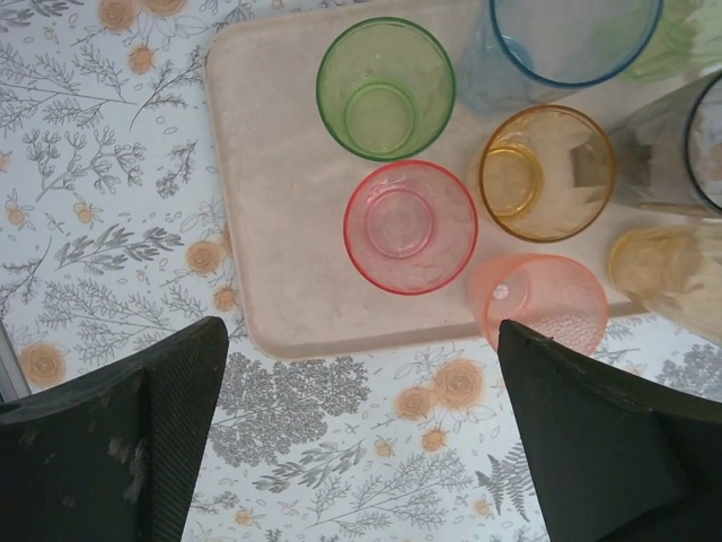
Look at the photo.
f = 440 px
**Question:** Does the camera see pixel [116, 391] at a greater distance than pixel [173, 69]? Write 1 for yes and 0 for no.
**Answer:** 0

**Question:** For this photo, is the tray located at [282, 169] or pixel [710, 229] closer to the camera? Reply in plain English.
**Answer:** Between the tray located at [282, 169] and pixel [710, 229], the one more in the foreground is pixel [710, 229].

**Question:** How far does pixel [602, 17] lie from the point of view of this shot, in millimeters? Reply in plain English.
**Answer:** From the lens, pixel [602, 17] is about 239 millimeters away.

**Question:** depth of pixel [84, 235]
(Unit: millimeters) Reply in plain English.
**Answer:** In this image, the depth of pixel [84, 235] is roughly 370 millimeters.

**Question:** How far off is pixel [84, 235] from the tray located at [282, 169], in millimeters? Reply in plain English.
**Answer:** Between the tray located at [282, 169] and pixel [84, 235], the distance is 178 millimeters.

**Question:** What distance is there between pixel [89, 40] and pixel [269, 454], in millimeters? Reply in plain English.
**Answer:** The actual distance between pixel [89, 40] and pixel [269, 454] is close to 377 millimeters.

**Question:** Estimate the camera's range to pixel [269, 454]. (Unit: millimeters) Reply in plain English.
**Answer:** From the viewpoint of this photo, pixel [269, 454] is 396 millimeters away.

